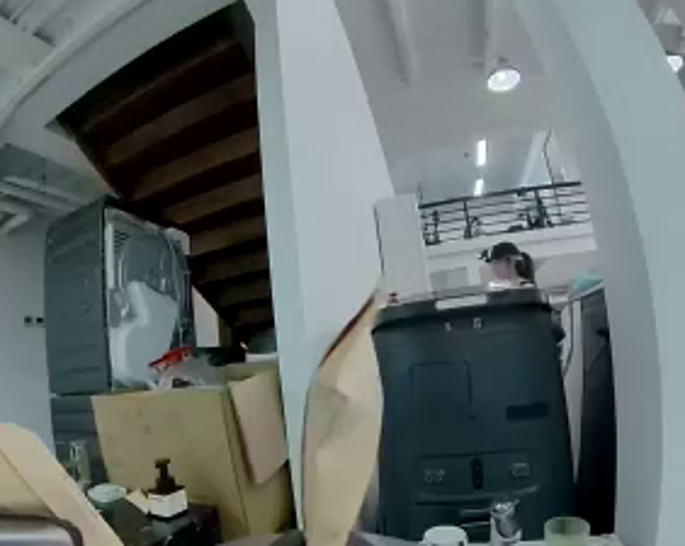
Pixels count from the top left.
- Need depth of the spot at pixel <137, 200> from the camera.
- 2.197 m
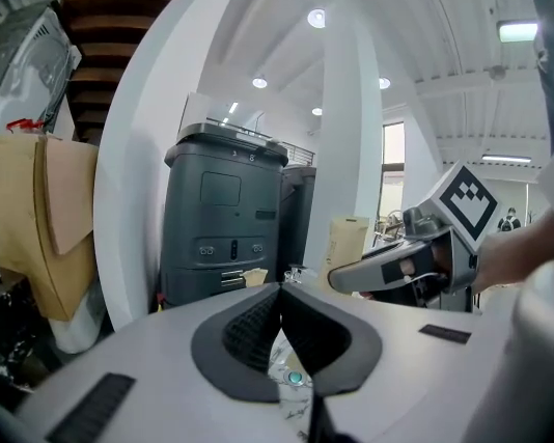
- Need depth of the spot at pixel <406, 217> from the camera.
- 0.160 m
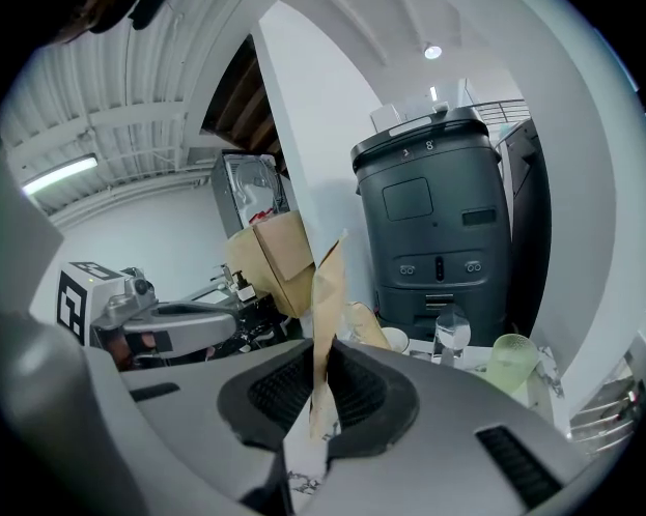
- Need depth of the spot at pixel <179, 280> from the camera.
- 2.124 m
